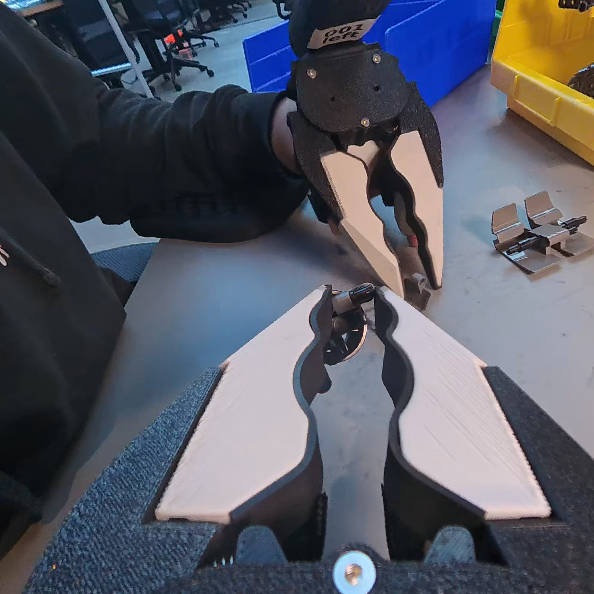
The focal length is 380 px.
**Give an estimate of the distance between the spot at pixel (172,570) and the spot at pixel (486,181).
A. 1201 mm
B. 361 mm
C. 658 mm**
B

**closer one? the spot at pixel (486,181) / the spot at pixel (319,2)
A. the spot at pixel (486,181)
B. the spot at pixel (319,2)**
B

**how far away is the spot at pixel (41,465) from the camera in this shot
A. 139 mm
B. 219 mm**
B

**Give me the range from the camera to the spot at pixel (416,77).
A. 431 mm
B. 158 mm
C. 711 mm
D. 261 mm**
A

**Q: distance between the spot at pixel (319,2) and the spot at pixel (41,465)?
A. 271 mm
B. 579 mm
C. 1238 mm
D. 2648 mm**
A

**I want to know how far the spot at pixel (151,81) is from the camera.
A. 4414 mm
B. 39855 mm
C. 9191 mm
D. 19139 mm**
A

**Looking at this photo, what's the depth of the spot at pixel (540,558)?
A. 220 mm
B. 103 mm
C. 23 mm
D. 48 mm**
D

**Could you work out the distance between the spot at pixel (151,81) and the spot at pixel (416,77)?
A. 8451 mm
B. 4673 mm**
B

